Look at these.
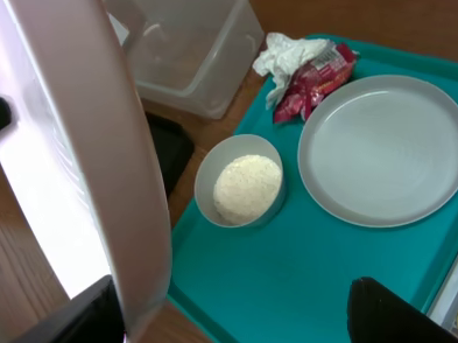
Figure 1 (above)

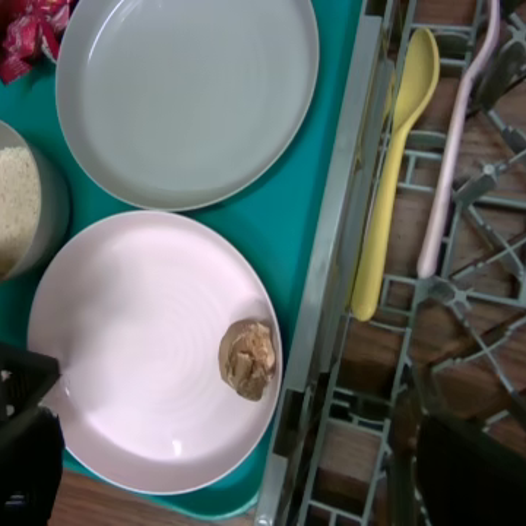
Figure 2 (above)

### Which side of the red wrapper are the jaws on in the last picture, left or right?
right

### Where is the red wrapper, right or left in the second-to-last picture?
right

